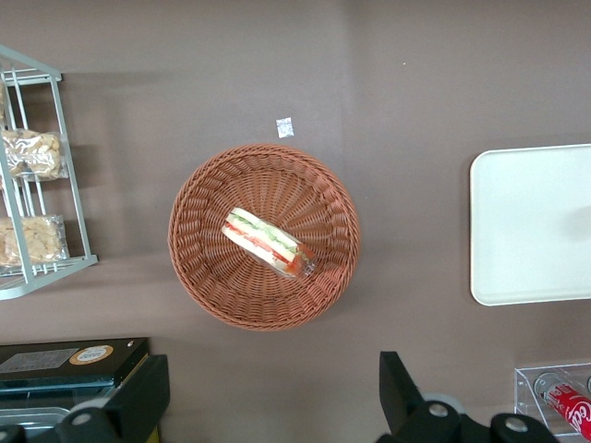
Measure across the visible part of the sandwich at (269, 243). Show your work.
True size ≈ 5.1 cm
Edge pixels: (259, 258), (279, 229)
Size in the image = √((279 - 259)² + (258 - 229)²) = 35 px
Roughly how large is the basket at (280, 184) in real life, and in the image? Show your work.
True size ≈ 29.5 cm
Edge pixels: (168, 237), (359, 237)
Size in the image = 359 - 168 = 191 px
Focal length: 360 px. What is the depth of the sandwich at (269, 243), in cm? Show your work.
Depth = focal length · true size / size in the image = 360 · 5.1 / 35 = 52.5 cm
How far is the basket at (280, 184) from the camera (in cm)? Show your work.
Depth = focal length · true size / size in the image = 360 · 29.5 / 191 = 55.6 cm
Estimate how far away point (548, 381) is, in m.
0.628
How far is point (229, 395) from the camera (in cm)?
65.1
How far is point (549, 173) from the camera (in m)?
0.588
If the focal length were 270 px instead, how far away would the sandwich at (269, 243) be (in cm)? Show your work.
Depth = focal length · true size / size in the image = 270 · 5.1 / 35 = 39.3 cm
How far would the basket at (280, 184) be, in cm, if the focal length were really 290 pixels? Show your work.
Depth = focal length · true size / size in the image = 290 · 29.5 / 191 = 44.8 cm
